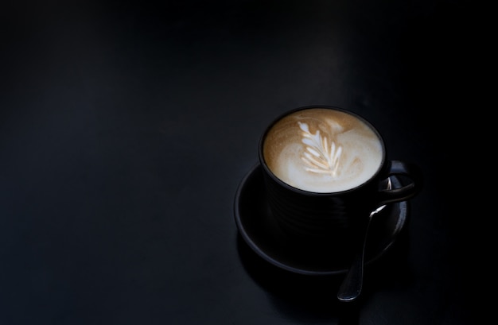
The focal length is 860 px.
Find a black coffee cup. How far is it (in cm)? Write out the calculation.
Pixel: (328, 176)
Edges: (266, 128), (371, 210)
Apparent size = √((371 - 266)² + (210 - 128)²) = 133 px
True size ≈ 10.4 cm
Depth = focal length · true size / apparent size = 860 · 10.4 / 133 = 67.2 cm
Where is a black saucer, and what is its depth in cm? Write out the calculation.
Pixel: (283, 248)
Edges: (235, 222), (394, 241)
Apparent size = √((394 - 235)² + (241 - 222)²) = 160 px
True size ≈ 12.8 cm
Depth = focal length · true size / apparent size = 860 · 12.8 / 160 = 68.8 cm
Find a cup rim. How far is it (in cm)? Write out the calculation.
Pixel: (312, 192)
Edges: (258, 148), (387, 152)
Apparent size = √((387 - 258)² + (152 - 148)²) = 129 px
True size ≈ 9.9 cm
Depth = focal length · true size / apparent size = 860 · 9.9 / 129 = 66.0 cm
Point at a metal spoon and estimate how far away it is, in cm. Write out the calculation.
Pixel: (356, 267)
Edges: (345, 300), (390, 179)
Apparent size = √((390 - 345)² + (300 - 179)²) = 129 px
True size ≈ 9.6 cm
Depth = focal length · true size / apparent size = 860 · 9.6 / 129 = 64.0 cm
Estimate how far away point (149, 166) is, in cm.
78.3
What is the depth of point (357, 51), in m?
0.894
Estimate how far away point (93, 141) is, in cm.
81.3
